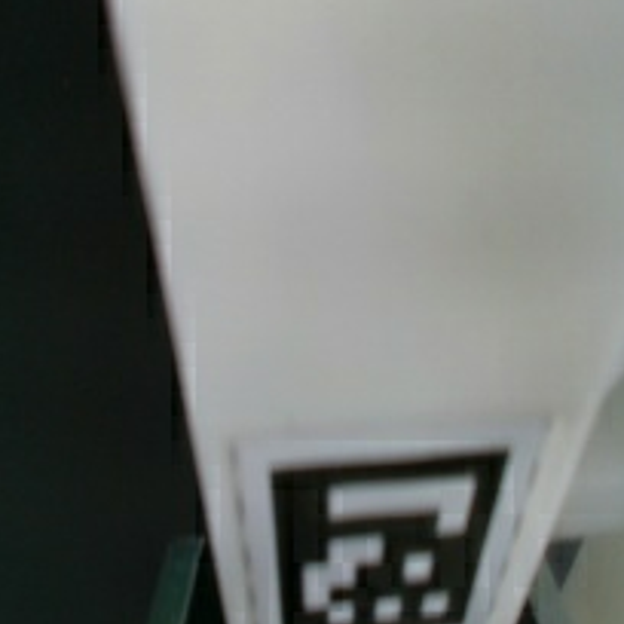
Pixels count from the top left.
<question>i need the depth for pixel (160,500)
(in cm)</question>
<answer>19.3</answer>
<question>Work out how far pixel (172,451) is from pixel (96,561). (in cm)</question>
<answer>3.5</answer>
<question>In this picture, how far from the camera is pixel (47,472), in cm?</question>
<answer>18.3</answer>
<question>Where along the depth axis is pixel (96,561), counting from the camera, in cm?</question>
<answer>18.1</answer>
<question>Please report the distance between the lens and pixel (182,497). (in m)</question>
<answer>0.196</answer>
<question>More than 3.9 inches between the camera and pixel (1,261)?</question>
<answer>yep</answer>
